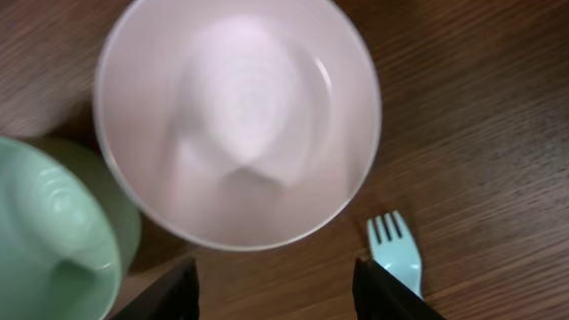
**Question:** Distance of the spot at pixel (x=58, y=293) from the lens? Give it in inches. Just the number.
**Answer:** 8.1

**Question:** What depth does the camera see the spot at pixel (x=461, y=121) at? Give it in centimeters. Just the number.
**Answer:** 17.6

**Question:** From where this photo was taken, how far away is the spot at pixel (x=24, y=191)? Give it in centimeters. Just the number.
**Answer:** 20.9

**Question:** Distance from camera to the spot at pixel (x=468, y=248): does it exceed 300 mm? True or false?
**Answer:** false

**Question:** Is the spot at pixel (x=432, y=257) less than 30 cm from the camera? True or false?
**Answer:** true

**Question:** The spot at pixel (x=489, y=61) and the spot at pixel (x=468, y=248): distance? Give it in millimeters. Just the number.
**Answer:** 108

